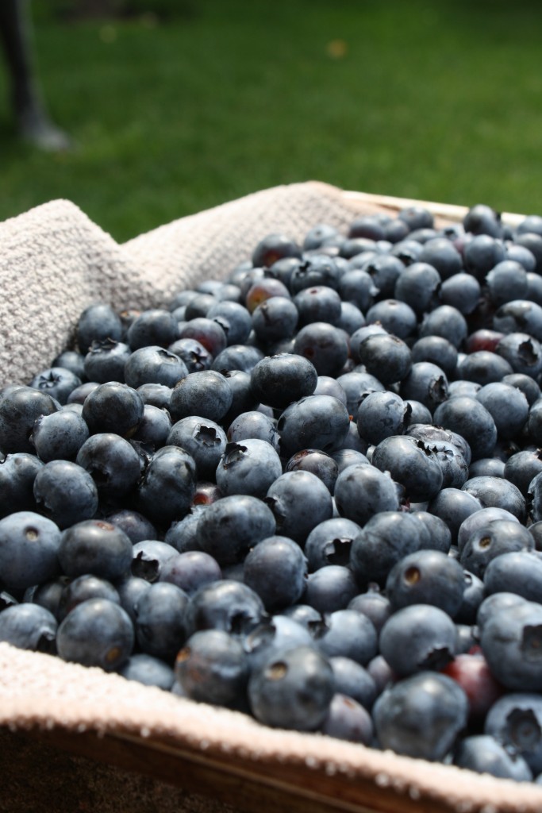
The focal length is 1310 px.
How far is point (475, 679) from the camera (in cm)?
22.1
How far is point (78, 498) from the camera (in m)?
0.253
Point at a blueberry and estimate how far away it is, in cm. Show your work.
Position in the image: (420, 716)
Endpoints: (376, 734), (467, 699)
Span in the image = sqrt((467 - 376)**2 + (734 - 699)**2) = 97 px
Physical span ~ 1.6 cm
Depth = focal length * physical span / span in the image = 1310 * 1.6 / 97 = 21.6 cm
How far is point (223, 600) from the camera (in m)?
0.227
